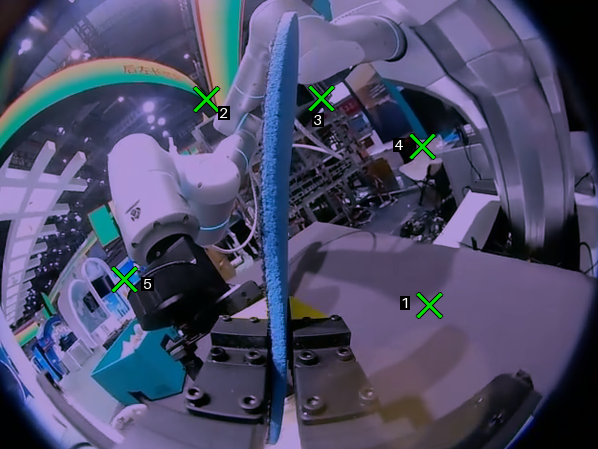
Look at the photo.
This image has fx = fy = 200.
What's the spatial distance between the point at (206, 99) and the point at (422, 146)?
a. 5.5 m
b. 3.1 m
a. 5.5 m
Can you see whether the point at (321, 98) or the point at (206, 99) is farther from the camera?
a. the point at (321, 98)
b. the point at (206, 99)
b. the point at (206, 99)
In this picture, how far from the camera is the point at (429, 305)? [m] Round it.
0.2 m.
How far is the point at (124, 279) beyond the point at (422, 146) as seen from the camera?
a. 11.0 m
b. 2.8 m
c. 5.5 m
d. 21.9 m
b. 2.8 m
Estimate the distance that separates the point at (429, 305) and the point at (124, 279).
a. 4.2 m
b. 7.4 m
b. 7.4 m
